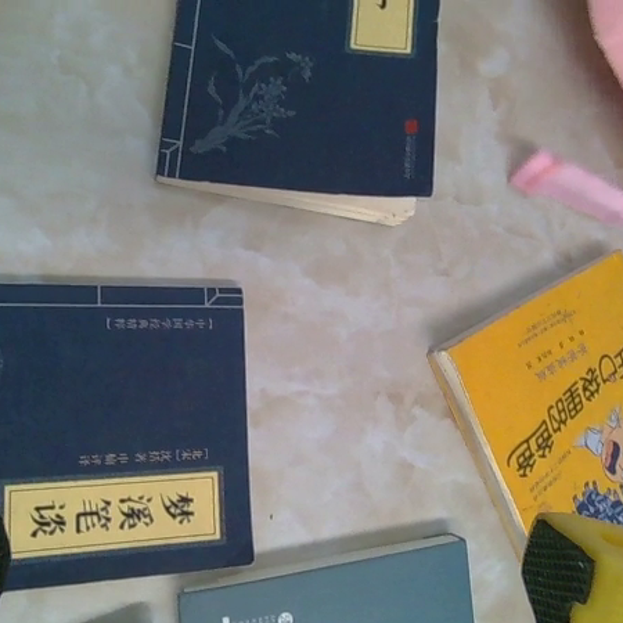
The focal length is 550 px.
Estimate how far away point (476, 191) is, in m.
0.314
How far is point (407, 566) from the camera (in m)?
0.272
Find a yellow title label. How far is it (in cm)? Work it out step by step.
Pixel: (114, 515)
Edges: (110, 478), (115, 549)
Apparent span = √((115 − 110)² + (549 − 478)²) = 71 px
Physical span ≈ 3.0 cm
Distance from the camera = focal length × physical span ÷ apparent span = 550 × 3.0 ÷ 71 = 23.2 cm
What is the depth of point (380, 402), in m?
0.287
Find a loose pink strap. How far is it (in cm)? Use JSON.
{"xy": [602, 194], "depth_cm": 33.1}
